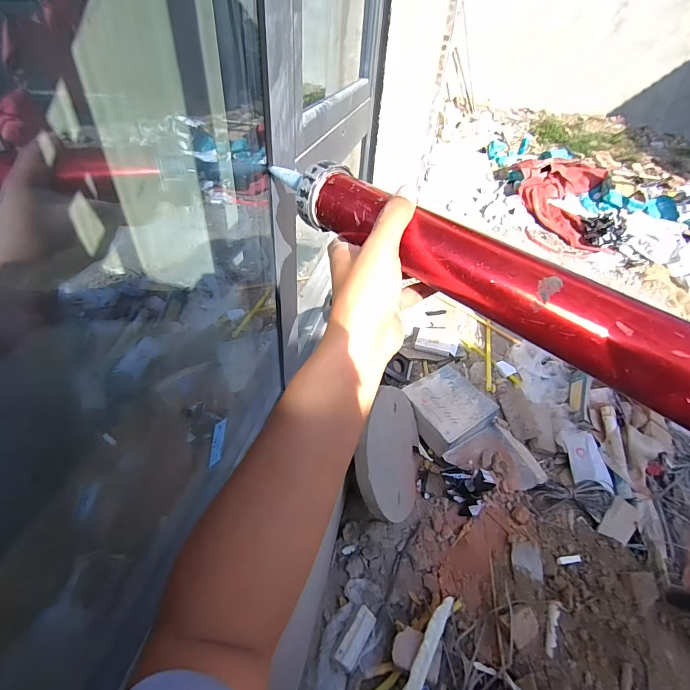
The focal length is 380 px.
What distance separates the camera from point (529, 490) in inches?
61.35

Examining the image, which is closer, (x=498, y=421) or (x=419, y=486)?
(x=419, y=486)

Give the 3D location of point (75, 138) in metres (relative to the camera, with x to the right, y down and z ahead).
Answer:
(-1.312, -1.005, 1.850)

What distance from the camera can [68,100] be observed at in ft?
5.801

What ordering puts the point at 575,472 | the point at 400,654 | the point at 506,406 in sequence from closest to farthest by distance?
the point at 400,654, the point at 575,472, the point at 506,406

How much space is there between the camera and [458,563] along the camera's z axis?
4.651 feet

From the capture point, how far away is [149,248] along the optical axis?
231.8cm

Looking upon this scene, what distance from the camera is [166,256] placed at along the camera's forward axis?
7.944ft

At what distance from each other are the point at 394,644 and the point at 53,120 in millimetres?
2621

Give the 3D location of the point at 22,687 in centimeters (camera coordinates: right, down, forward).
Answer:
(-34.1, 36.2, 40.2)

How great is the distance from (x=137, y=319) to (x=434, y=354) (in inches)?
65.85

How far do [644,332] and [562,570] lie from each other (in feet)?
5.199

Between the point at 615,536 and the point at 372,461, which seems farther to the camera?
the point at 615,536

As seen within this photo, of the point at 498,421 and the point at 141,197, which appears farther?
the point at 141,197

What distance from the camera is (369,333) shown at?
11.02 inches

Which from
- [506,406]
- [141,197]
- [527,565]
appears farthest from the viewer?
[141,197]

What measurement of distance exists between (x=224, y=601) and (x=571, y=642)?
4.992ft

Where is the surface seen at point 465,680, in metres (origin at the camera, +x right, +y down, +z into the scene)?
(0.370, 1.031, 1.170)

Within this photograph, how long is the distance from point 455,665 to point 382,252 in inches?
57.21

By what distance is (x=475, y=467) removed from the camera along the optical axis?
1.595m

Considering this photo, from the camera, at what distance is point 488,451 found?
5.291 feet

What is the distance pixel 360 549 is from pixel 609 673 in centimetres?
84.5

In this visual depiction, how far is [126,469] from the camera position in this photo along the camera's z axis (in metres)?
1.656
